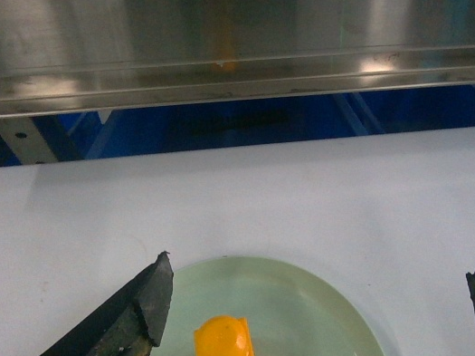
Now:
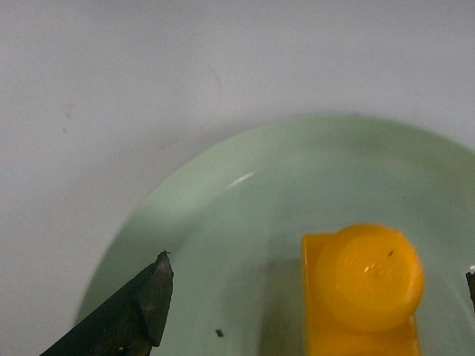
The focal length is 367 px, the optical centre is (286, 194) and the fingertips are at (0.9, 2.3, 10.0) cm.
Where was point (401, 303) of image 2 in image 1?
[234, 349]
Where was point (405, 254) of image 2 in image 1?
[233, 325]
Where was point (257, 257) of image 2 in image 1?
[177, 355]
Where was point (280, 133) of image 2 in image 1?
[185, 275]
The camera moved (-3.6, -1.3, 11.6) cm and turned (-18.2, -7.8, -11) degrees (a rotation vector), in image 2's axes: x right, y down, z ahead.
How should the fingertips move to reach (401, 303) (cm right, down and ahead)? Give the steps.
Same point in image 1: (234, 349)
Lens distortion: small
Corrected for the turn = (234, 349) rotated by (18.2, 7.8, 11) degrees = (271, 217)
Disparity in x = 271 − 401 = -130 px
Pixels from centre = 271 − 286 = -15 px
Depth = (focal length × move right − pixels from centre × move ahead) ÷ disparity = (367 × (-3.6) − (-15) × 11.6) ÷ (-130) = (-1321.2 − (-174)) ÷ (-130) = -1147.2 ÷ (-130) = 8.8 cm
Right of the camera = (x − centre x) × depth ÷ focal length = (401 − 286) × 8.8 ÷ 367 = 2.8 cm
Down from the camera = (y − centre y) × depth ÷ focal length = (303 − 194) × 8.8 ÷ 367 = 2.6 cm
From the fingertips = (right, down, depth) − fingertips = (2.8, 2.6, 8.8) − (0.9, 2.3, 10.0) = (1.9, 0.3, -1.2) cm
Between the fingers? yes
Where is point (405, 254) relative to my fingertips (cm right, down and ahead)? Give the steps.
Same point in image 1: (233, 325)
Lens distortion: small
Corrected for the turn = (233, 325) rotated by (18.2, 7.8, 11) degrees = (273, 196)
Disparity in x = 273 − 405 = -132 px
Pixels from centre = 273 − 286 = -13 px
Depth = (focal length × move right − pixels from centre × move ahead) ÷ disparity = (367 × (-3.6) − (-13) × 11.6) ÷ (-132) = (-1321.2 − (-150.8)) ÷ (-132) = -1170.4 ÷ (-132) = 8.9 cm
Right of the camera = (x − centre x) × depth ÷ focal length = (405 − 286) × 8.9 ÷ 367 = 2.9 cm
Down from the camera = (y − centre y) × depth ÷ focal length = (254 − 194) × 8.9 ÷ 367 = 1.5 cm
From the fingertips = (right, down, depth) − fingertips = (2.9, 1.5, 8.9) − (0.9, 2.3, 10.0) = (2.0, -0.8, -1.1) cm
Between the fingers? maybe
